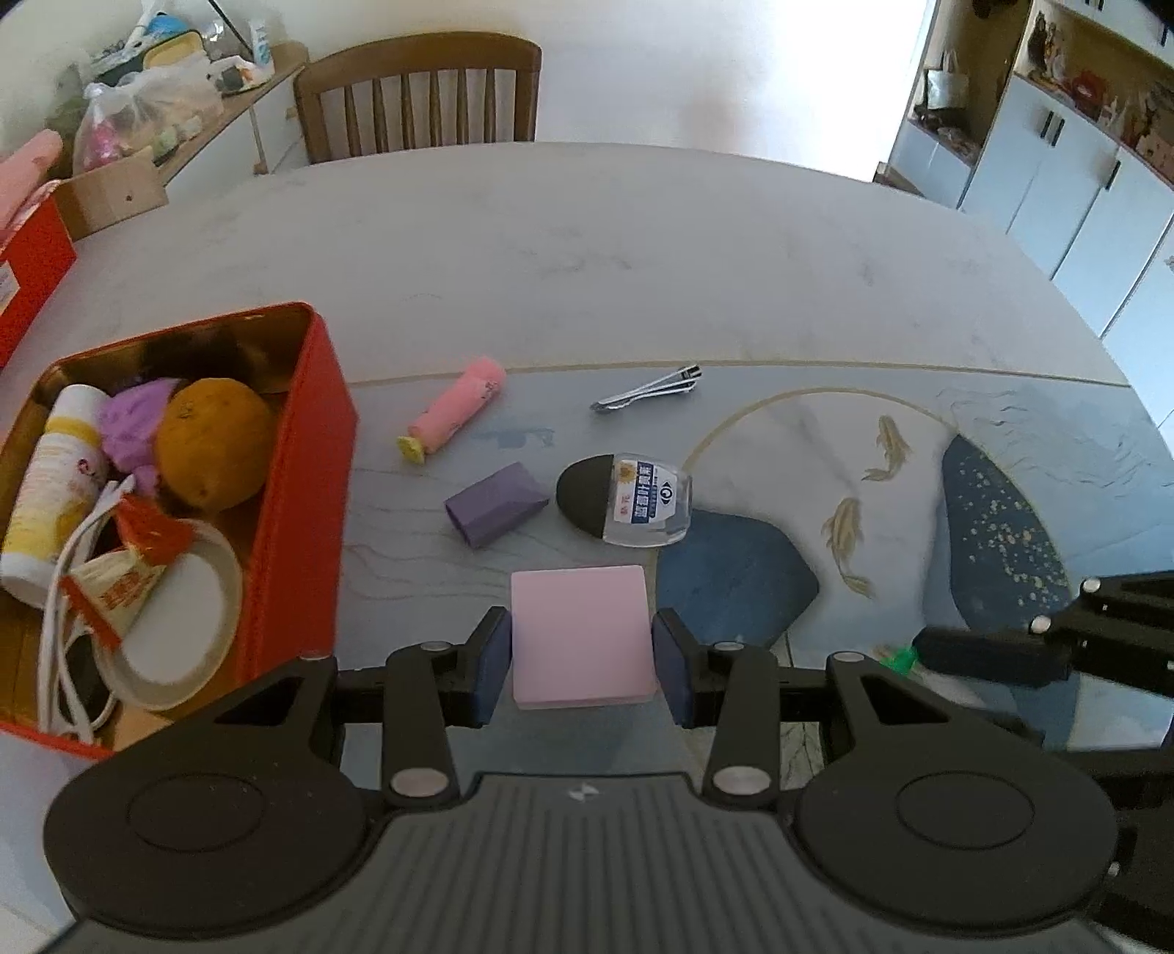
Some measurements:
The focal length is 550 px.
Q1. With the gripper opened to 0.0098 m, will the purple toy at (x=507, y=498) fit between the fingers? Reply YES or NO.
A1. NO

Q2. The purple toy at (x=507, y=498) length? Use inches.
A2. roughly 1.5 in

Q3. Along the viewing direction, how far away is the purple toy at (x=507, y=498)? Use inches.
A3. roughly 8.4 in

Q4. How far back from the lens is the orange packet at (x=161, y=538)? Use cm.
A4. roughly 15.8 cm

